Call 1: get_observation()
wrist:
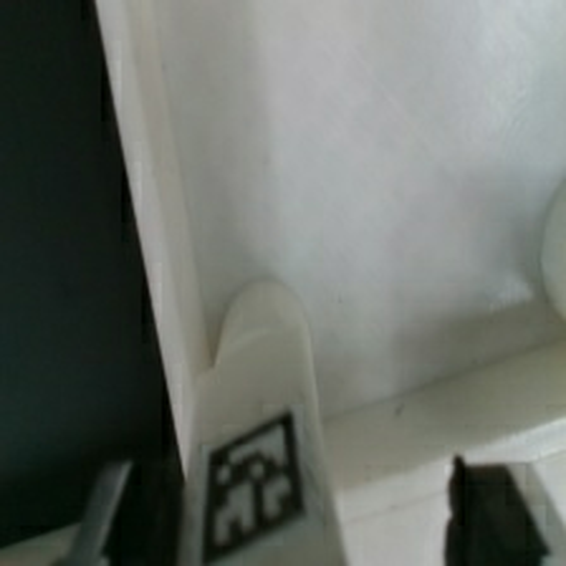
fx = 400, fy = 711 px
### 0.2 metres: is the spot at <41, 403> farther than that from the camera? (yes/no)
no

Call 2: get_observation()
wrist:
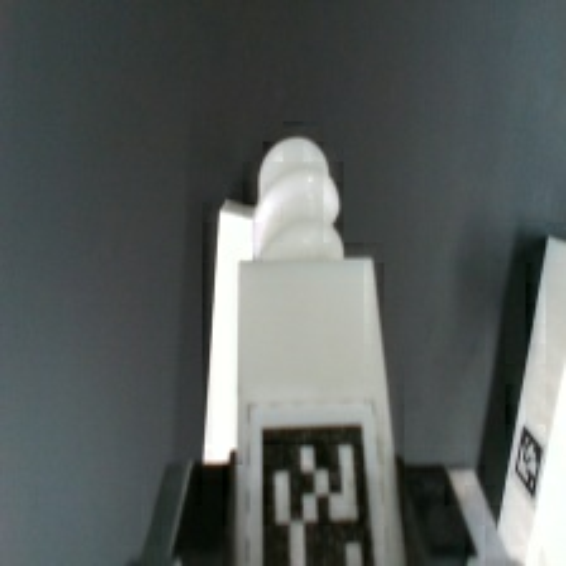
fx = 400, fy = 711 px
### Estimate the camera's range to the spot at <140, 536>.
0.279 metres

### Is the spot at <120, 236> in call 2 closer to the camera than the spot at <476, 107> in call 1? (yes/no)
no

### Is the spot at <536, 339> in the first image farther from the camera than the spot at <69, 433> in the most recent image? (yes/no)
no

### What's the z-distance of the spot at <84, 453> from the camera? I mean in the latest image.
0.269 metres

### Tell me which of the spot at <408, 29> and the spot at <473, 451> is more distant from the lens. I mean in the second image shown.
the spot at <473, 451>

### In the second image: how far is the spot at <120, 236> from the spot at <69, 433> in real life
0.085 metres

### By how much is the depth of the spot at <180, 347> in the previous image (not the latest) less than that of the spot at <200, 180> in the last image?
0.134 metres

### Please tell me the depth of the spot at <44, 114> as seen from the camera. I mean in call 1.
0.128 metres

